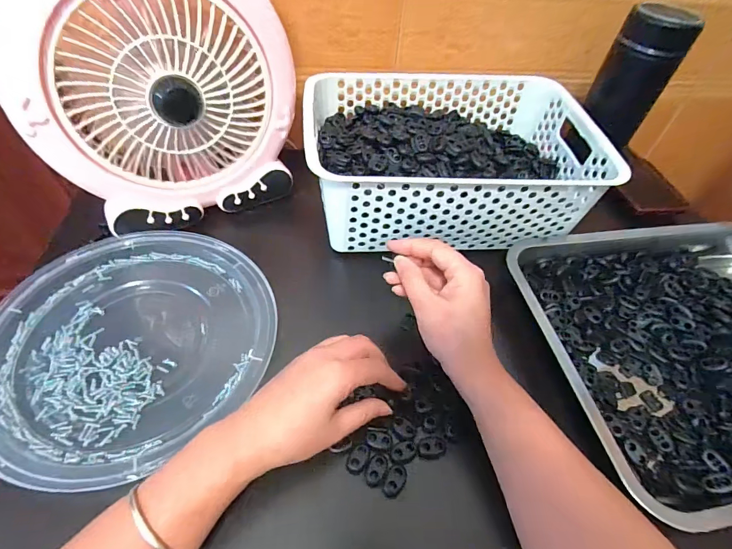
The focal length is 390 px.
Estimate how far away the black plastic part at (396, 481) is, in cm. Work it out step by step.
Endpoints: (401, 465), (388, 498)
Physical span: about 2.6 cm
Span in the image = sqrt((401 - 388)^2 + (498 - 465)^2) = 35 px
Depth = focal length * physical span / span in the image = 390 * 2.6 / 35 = 29.0 cm
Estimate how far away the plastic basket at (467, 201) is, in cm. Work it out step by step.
Endpoints: (306, 162), (627, 162)
Physical span: about 37.2 cm
Span in the image = 627 - 306 = 321 px
Depth = focal length * physical span / span in the image = 390 * 37.2 / 321 = 45.2 cm
